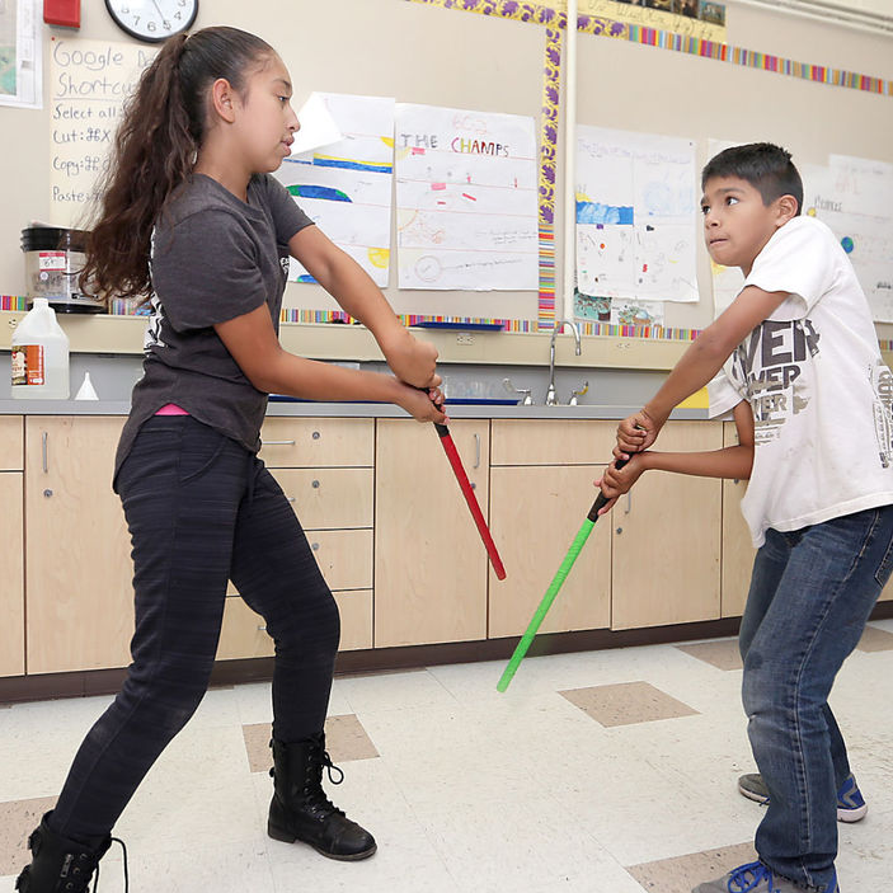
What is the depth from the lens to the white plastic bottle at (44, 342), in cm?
253.1
